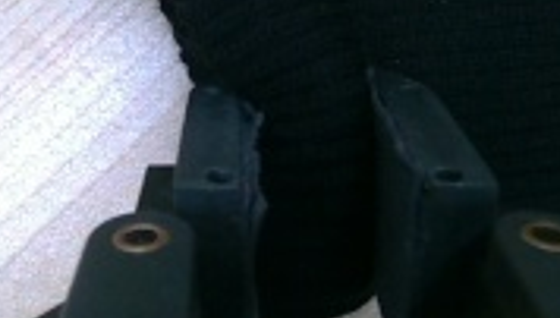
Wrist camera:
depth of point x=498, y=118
3.9 inches
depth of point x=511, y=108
3.9 inches
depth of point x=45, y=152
4.5 inches
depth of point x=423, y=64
3.9 inches
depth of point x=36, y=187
4.5 inches
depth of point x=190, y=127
3.4 inches
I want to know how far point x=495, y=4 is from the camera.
3.9 inches
